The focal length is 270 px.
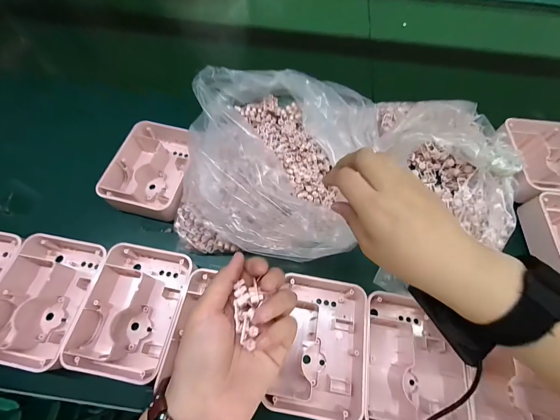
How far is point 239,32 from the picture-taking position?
2.452 feet

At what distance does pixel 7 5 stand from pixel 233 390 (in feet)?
3.81

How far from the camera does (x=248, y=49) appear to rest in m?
0.75

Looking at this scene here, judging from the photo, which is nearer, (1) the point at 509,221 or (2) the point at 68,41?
(1) the point at 509,221

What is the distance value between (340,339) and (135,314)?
234 millimetres

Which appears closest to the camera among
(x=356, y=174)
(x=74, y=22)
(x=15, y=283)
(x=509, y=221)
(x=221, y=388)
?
(x=221, y=388)

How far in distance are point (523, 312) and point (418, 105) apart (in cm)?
34.3

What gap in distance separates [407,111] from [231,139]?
0.27 meters

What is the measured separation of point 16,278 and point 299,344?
325 millimetres

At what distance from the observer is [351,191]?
207 mm

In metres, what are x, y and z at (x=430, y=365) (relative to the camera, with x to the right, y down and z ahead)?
(0.169, 0.175, 0.301)

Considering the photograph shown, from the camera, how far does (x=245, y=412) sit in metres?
0.17

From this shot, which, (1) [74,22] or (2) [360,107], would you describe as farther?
(1) [74,22]

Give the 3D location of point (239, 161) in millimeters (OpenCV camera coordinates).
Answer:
(-53, -63, 345)

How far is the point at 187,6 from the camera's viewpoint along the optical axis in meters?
0.69

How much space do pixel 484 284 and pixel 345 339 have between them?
17.7 cm

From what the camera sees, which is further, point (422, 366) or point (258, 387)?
point (422, 366)

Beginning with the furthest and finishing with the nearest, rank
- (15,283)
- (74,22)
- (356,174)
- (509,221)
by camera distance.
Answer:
(74,22)
(509,221)
(15,283)
(356,174)

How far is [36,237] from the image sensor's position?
1.012 feet

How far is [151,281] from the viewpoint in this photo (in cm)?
32.3

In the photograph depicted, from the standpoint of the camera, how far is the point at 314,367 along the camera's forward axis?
11.52 inches

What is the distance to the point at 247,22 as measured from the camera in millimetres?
764

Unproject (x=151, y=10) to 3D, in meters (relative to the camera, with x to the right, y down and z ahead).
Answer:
(-0.340, -0.526, 0.707)
